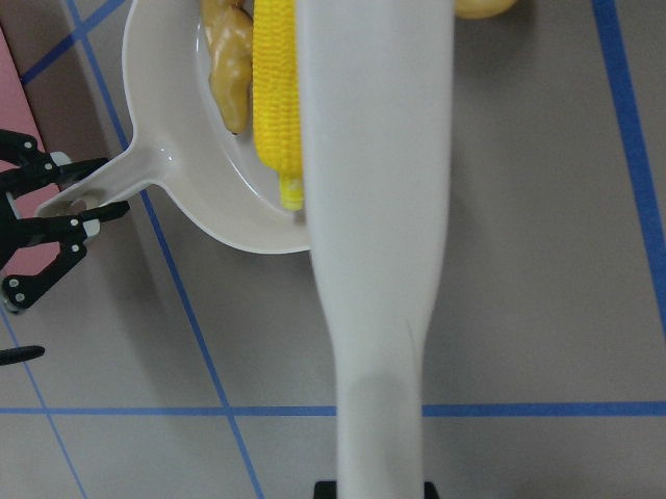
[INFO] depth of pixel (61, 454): 74.4 cm
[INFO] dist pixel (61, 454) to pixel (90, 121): 55.4 cm
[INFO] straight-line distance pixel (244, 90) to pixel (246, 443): 35.6 cm
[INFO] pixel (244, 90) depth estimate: 34.7 cm
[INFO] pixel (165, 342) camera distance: 52.1 cm
